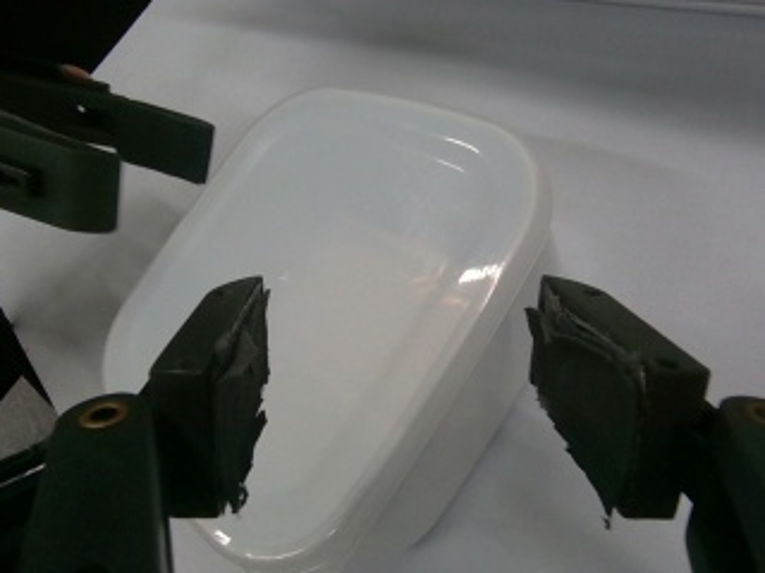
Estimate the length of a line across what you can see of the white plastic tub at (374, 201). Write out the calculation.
Actual span: about 12.3 cm
Edge pixels: (178, 230), (487, 439)
Span in the image = sqrt((487 - 178)^2 + (439 - 230)^2) = 373 px
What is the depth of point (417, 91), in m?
0.243
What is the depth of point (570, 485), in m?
0.148
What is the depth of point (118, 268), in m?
0.296
